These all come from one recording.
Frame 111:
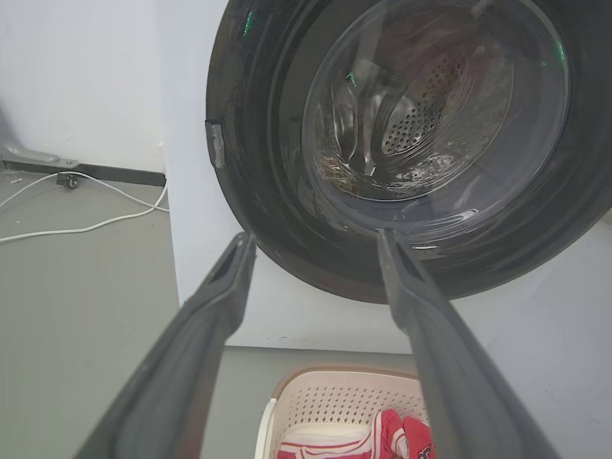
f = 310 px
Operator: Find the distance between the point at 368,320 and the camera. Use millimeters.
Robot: About 587 mm.
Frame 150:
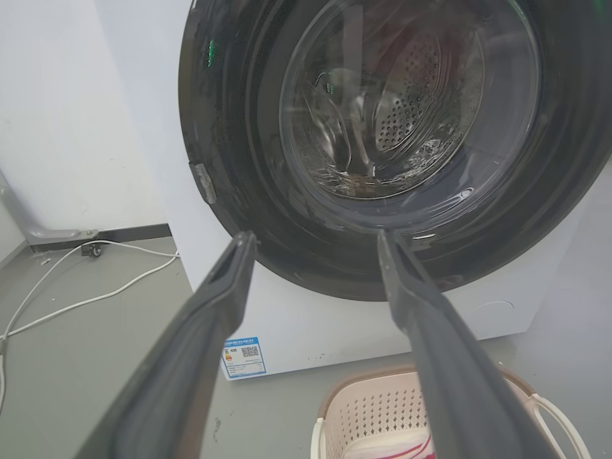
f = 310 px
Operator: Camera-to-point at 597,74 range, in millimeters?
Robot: About 312 mm from the camera.
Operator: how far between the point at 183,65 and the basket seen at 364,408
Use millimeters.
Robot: It comes to 529 mm.
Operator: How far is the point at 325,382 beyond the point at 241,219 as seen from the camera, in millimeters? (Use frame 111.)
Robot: Roughly 98 mm farther from the camera.
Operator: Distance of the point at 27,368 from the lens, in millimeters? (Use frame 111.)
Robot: Approximately 588 mm.
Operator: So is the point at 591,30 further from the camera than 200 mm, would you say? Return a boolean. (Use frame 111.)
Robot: True
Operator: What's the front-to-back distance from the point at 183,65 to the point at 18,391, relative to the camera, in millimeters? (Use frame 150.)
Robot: Just about 405 mm.
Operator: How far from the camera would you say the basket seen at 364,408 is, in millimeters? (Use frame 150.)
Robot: It's roughly 498 mm from the lens.
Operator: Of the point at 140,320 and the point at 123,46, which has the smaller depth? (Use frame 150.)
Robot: The point at 123,46 sits closer.
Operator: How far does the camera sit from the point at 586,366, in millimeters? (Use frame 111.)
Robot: Estimated at 700 mm.
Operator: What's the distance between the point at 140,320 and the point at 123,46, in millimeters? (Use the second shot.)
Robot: It's about 731 mm.
